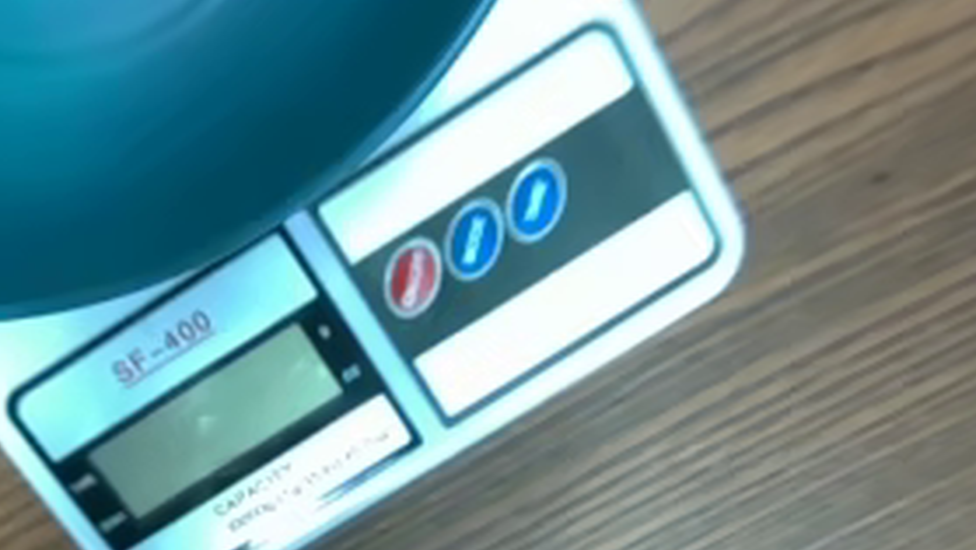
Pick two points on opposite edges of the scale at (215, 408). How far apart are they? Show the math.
Actual size ≈ 15.1 cm
Edge pixels: (45, 503), (665, 70)
Apparent size = √((665 − 45)² + (503 − 70)²) = 756 px
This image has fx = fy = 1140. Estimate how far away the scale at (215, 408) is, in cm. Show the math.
Distance = focal length × actual size ÷ apparent size = 1140 × 15.1 ÷ 756 = 22.8 cm
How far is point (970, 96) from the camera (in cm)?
24.0
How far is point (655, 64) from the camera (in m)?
0.219
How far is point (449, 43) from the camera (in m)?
0.140
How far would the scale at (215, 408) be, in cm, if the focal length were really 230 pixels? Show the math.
Distance = focal length × actual size ÷ apparent size = 230 × 15.1 ÷ 756 = 4.6 cm
